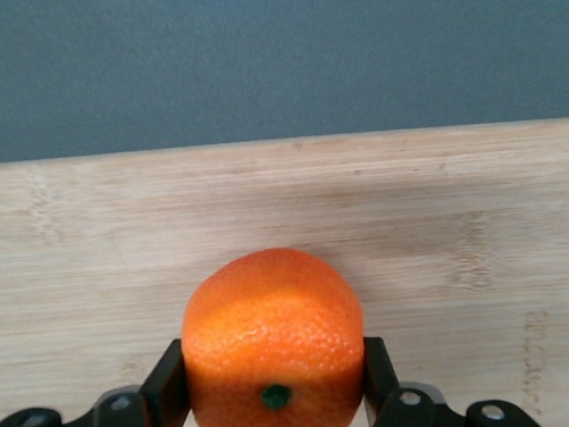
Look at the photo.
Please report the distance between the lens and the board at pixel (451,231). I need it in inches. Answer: around 7.3 inches
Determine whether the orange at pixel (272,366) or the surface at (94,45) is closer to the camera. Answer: the orange at pixel (272,366)
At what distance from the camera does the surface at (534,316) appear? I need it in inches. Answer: around 7.6 inches
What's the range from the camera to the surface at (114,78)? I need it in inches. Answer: around 7.4 inches
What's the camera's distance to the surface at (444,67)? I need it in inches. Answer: around 7.2 inches
